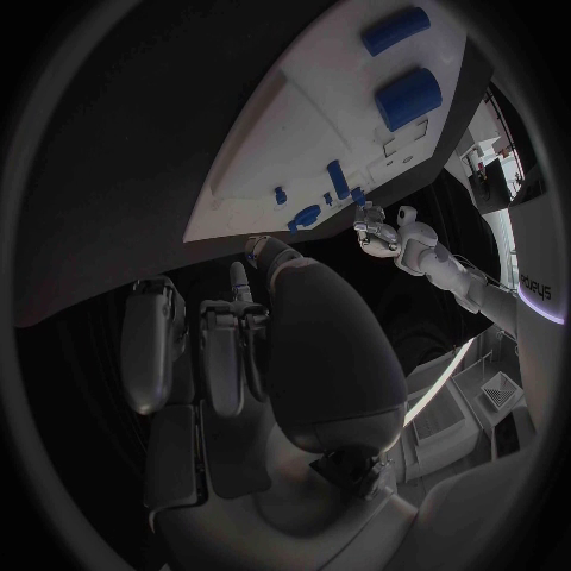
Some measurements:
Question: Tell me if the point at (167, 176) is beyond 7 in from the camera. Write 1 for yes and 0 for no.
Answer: 0

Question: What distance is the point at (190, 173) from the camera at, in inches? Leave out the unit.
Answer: 4.6

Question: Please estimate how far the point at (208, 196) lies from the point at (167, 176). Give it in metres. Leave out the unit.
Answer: 0.048

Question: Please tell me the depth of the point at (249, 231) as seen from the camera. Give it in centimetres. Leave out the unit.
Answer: 28.3

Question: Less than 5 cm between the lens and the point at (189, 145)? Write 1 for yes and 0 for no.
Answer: 0

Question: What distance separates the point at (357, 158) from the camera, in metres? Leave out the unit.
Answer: 0.191

